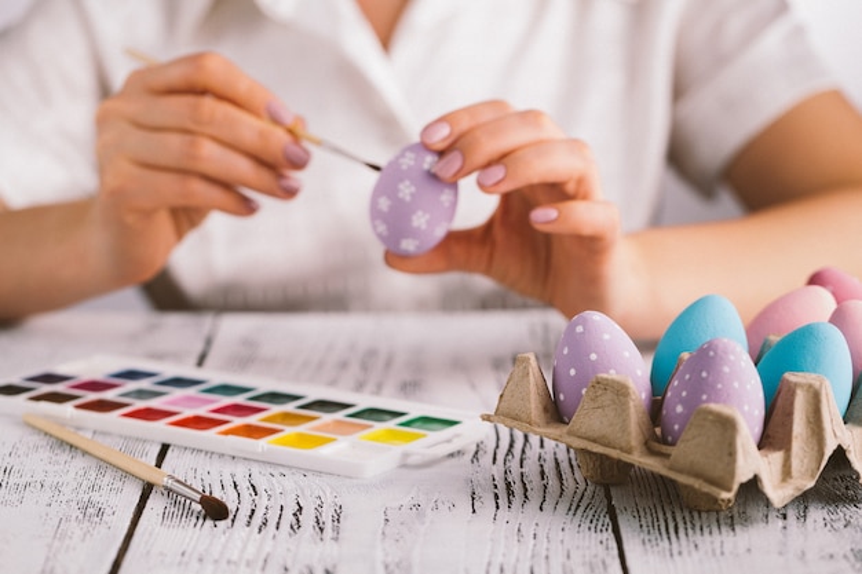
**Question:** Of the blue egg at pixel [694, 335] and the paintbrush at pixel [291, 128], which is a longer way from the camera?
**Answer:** paintbrush

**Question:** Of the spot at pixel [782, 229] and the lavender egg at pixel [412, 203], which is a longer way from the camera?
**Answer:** spot at pixel [782, 229]

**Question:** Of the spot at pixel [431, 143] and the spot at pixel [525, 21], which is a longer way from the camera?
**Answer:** spot at pixel [525, 21]

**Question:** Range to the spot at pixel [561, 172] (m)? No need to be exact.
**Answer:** 0.84

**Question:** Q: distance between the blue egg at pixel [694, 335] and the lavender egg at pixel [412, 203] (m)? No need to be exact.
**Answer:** 0.18

